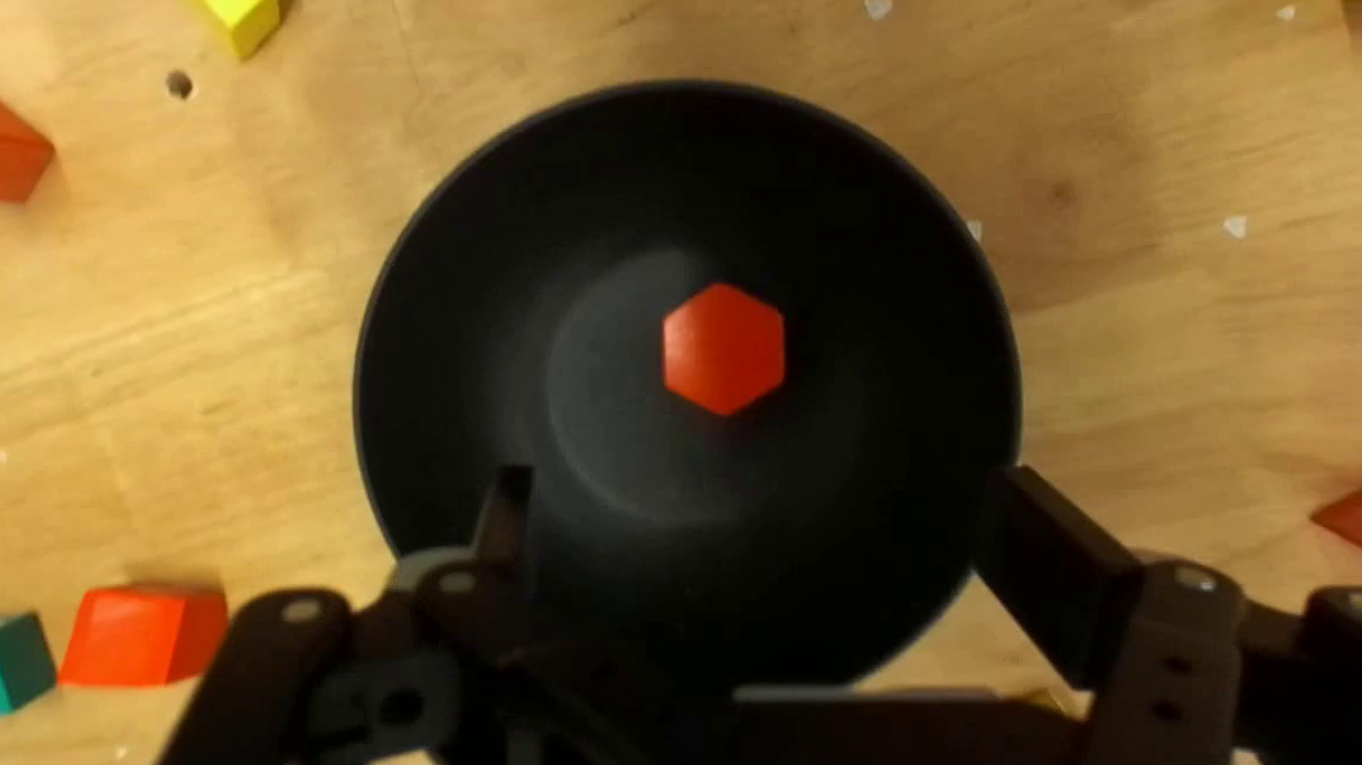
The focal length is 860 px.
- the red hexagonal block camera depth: 246 mm
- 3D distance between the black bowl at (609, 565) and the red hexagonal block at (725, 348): 86 mm
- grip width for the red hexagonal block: 34 mm
